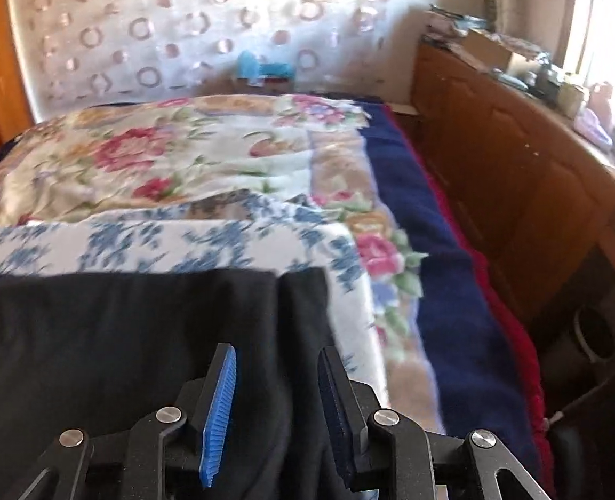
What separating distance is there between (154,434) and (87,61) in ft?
7.134

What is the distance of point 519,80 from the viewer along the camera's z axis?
1.045m

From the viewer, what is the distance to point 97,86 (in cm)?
153.4

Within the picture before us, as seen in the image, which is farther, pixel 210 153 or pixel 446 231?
pixel 210 153

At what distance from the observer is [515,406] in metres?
0.399

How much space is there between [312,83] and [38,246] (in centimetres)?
180.8

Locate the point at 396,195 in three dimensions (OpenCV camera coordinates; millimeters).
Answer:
(214, -132, 766)

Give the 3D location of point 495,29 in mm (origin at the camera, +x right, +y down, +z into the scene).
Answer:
(994, -1137, 1209)

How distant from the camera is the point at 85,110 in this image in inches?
41.22

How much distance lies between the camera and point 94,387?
0.435ft

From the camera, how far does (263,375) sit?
0.138 metres

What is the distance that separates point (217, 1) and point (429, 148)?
4.603ft

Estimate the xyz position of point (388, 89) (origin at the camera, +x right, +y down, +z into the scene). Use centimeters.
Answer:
(50.4, -97.0, 180.0)

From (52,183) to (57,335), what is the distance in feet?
2.774

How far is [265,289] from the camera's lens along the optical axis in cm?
16.5

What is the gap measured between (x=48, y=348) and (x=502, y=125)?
55.66 inches

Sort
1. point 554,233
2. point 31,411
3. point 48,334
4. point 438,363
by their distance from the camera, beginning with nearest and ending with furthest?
point 31,411, point 48,334, point 438,363, point 554,233

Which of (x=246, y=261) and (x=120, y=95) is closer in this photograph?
(x=246, y=261)

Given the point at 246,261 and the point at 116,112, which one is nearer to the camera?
the point at 246,261

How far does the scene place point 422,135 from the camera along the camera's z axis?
1.756 meters

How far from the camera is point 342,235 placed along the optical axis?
25.3 centimetres

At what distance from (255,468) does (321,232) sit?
0.177 meters

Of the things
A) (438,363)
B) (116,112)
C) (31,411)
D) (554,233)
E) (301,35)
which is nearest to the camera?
(31,411)
